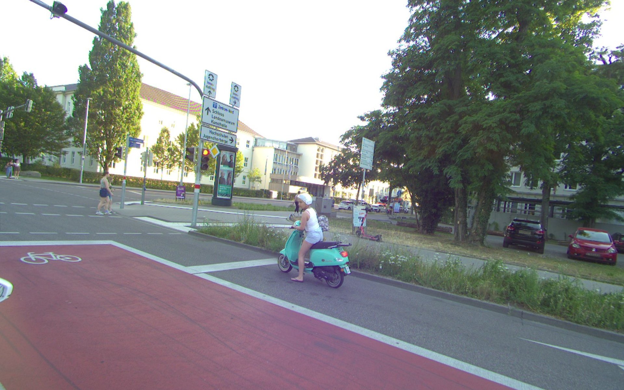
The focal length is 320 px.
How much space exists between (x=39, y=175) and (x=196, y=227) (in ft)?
110

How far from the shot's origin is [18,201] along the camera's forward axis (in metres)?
13.7

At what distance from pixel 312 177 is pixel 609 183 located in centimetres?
5780

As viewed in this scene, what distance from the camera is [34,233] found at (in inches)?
296

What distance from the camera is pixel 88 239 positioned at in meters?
7.75

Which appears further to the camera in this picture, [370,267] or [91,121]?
[91,121]

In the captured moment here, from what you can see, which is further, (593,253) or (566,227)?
(566,227)

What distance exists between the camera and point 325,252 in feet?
19.9

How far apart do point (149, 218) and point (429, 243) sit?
11906 mm

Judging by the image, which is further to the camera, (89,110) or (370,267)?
(89,110)

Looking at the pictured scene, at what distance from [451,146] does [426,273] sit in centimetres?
805

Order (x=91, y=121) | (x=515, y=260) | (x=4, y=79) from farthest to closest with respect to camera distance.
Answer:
(x=4, y=79), (x=91, y=121), (x=515, y=260)

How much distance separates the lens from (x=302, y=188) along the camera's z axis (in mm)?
67635

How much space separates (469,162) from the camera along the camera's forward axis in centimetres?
1444

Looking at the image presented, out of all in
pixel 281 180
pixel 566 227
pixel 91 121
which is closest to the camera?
pixel 566 227

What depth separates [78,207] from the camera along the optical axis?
14.5m

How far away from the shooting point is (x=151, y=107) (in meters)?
54.3

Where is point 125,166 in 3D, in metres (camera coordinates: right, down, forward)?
(-30.18, -5.70, 51.65)

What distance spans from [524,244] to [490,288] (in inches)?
483

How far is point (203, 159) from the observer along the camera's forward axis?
47.4m

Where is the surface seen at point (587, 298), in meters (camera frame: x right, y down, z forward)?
(5.19, 1.74, 6.08)

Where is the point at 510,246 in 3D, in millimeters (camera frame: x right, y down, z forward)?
(11497, 2398, 18719)

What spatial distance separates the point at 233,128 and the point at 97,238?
7019 millimetres
